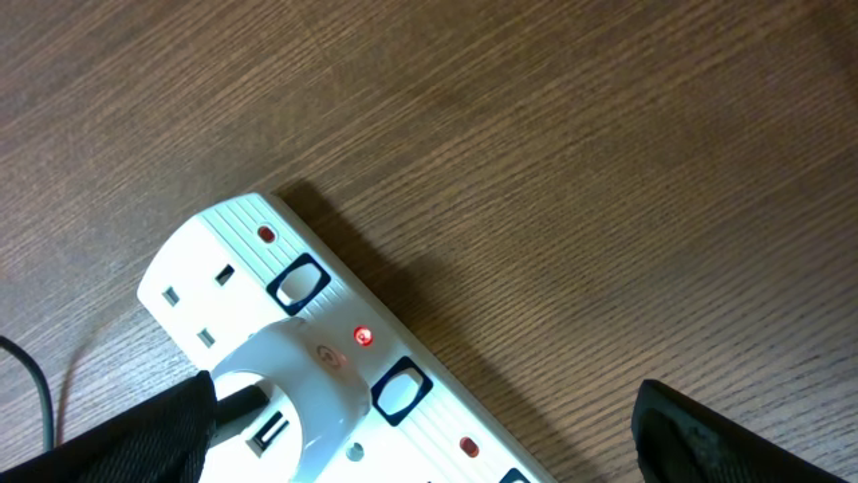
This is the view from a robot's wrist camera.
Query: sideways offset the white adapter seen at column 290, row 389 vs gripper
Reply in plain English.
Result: About 37 mm left.
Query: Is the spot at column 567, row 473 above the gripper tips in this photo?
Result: No.
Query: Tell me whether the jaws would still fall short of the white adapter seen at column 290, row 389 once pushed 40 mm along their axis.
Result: No.
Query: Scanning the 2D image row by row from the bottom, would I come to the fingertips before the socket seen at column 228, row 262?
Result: Yes.
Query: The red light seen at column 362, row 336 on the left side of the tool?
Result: Yes.
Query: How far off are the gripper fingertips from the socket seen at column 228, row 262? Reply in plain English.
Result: 104 mm away.
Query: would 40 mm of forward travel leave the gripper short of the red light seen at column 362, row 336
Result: Yes.
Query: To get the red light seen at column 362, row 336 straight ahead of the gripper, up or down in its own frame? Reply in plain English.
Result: It's down in the gripper's frame.
